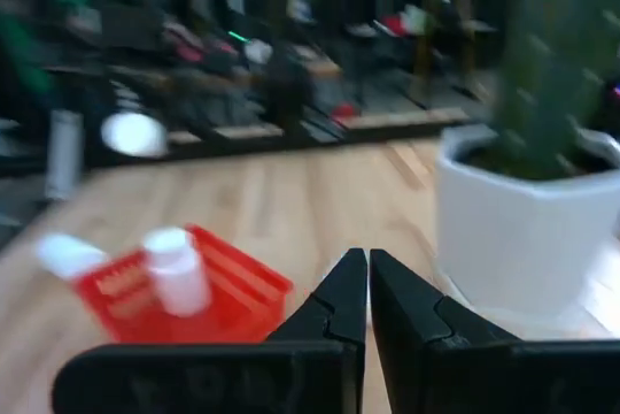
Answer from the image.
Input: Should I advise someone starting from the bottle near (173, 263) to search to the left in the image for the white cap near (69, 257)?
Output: Yes
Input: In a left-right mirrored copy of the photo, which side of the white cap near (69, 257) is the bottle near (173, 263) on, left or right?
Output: Left
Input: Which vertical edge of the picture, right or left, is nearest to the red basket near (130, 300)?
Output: Left
